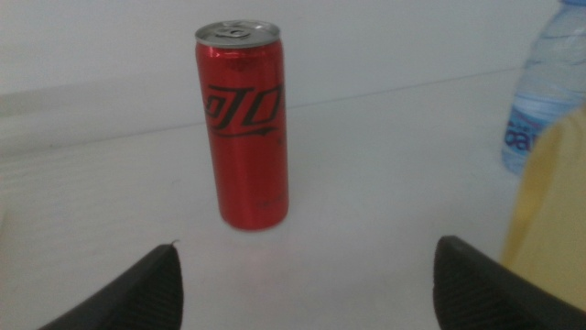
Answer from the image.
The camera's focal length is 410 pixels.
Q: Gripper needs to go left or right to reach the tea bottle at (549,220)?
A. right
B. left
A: A
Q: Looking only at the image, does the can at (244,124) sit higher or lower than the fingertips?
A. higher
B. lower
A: A
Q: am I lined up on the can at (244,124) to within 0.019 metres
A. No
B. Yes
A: A
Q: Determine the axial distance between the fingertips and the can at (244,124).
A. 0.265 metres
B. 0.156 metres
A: B
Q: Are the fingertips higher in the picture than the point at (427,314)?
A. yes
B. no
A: A
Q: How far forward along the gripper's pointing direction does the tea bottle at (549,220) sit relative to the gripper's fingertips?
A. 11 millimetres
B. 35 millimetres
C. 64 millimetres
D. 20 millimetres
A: C
